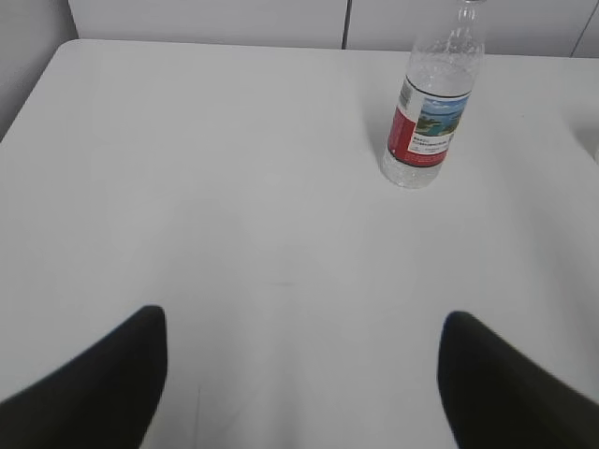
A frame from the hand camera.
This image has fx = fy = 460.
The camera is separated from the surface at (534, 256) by 0.446 meters.
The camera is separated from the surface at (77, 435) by 0.075 meters.
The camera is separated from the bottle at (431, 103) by 0.415 meters.
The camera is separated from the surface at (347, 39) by 0.721 meters.
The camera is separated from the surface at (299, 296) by 0.401 meters.
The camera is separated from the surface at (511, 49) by 0.757 meters.
